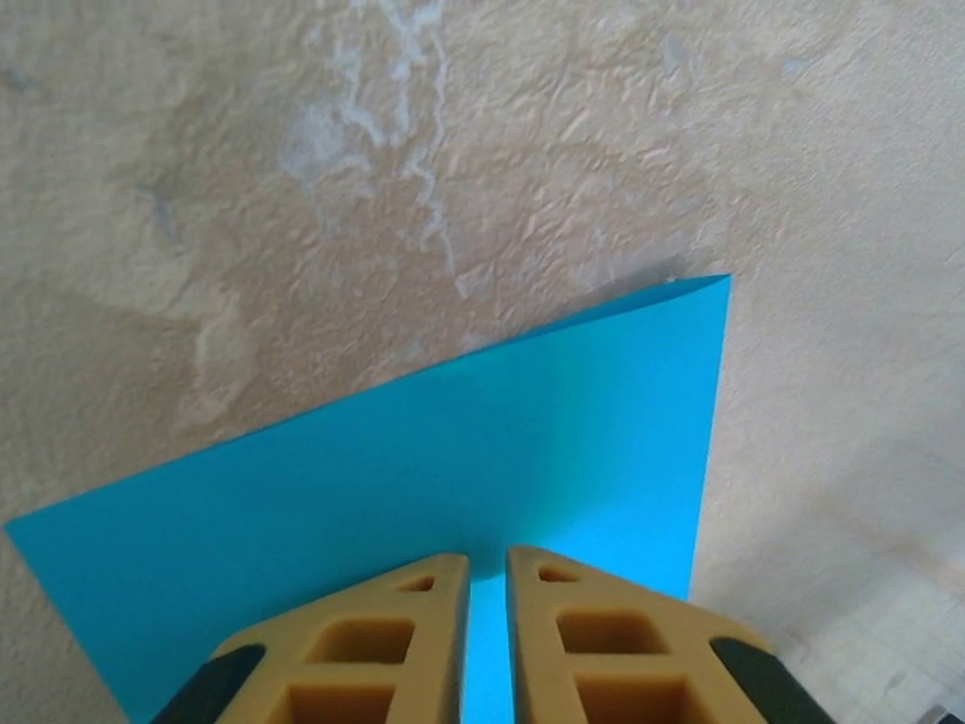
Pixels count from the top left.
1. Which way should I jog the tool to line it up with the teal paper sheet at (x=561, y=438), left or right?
right
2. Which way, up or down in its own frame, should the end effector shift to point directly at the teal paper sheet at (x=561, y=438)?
up
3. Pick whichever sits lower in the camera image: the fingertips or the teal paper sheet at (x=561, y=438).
the fingertips
